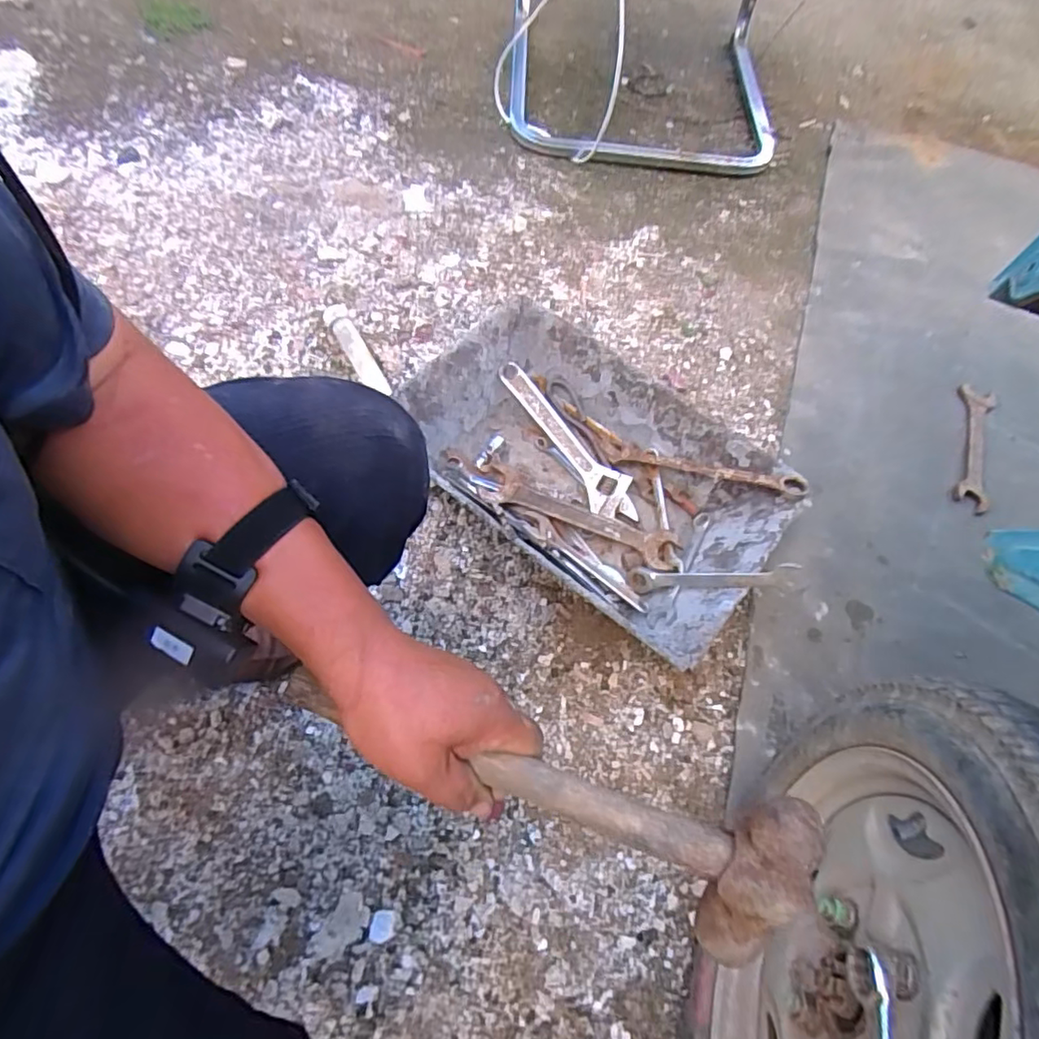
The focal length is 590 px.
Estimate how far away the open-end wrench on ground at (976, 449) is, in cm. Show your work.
Opposite edges: (979, 392), (974, 513)
Real span across the view ≈ 18.8 cm
Span in the image = √((979 − 974)² + (513 − 392)²) = 121 px
Depth = focal length × real span / span in the image = 590 × 18.8 / 121 = 91.7 cm
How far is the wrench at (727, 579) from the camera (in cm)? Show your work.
Opposite edges: (630, 578), (799, 572)
Real span across the view ≈ 20.2 cm
Span in the image = √((799 − 630)² + (578 − 572)²) = 169 px
Depth = focal length × real span / span in the image = 590 × 20.2 / 169 = 70.5 cm
